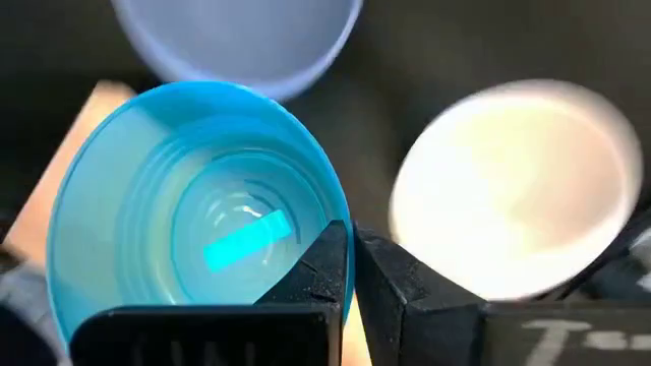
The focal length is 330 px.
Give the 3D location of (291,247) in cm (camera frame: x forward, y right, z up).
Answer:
(13.5, -1.3, -2.6)

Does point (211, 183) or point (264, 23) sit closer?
point (211, 183)

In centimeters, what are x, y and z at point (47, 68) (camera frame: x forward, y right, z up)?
(29.2, -24.5, 10.1)

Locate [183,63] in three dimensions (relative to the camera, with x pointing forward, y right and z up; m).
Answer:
(0.224, -0.094, 0.081)

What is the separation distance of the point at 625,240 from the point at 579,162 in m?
0.117

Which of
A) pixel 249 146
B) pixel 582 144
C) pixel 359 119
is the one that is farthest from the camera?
pixel 359 119

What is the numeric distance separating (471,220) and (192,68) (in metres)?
0.240

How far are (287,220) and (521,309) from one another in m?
0.104

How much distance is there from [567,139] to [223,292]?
0.716 feet

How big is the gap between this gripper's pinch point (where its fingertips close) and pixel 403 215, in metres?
0.131

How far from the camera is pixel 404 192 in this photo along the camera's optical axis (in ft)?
0.737

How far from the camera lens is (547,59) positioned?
236 millimetres

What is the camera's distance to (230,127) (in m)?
0.121

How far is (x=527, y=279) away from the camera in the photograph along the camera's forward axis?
24.0cm

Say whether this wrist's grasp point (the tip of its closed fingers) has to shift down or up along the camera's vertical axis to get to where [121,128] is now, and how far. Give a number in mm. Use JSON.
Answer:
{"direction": "up", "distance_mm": 38}

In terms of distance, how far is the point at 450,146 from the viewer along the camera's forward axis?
224 mm

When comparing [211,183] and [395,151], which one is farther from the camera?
[395,151]

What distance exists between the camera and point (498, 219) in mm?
265

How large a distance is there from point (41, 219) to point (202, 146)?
26.9cm

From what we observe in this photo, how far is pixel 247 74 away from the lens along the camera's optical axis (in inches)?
9.77

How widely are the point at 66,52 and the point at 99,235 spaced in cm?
25.2

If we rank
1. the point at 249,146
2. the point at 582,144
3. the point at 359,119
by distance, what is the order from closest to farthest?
1. the point at 249,146
2. the point at 582,144
3. the point at 359,119

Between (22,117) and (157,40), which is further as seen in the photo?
(22,117)

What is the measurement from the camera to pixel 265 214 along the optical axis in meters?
0.135

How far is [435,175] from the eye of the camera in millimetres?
238

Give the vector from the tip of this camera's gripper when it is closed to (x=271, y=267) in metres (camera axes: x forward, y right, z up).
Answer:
(0.026, -0.032, -0.016)

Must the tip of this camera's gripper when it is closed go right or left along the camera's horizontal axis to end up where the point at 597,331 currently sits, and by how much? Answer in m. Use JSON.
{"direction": "right", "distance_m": 0.020}
